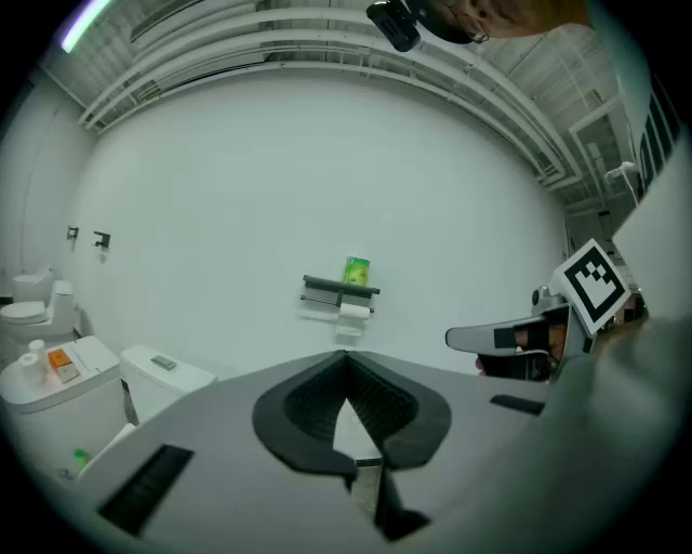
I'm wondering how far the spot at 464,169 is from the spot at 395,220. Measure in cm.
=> About 69.2 cm
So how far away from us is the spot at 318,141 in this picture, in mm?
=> About 686 mm
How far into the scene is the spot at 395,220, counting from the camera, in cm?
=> About 71.4 cm
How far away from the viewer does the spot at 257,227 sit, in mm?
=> About 637 mm
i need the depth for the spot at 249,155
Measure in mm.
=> About 639 mm
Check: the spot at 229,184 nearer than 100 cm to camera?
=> Yes
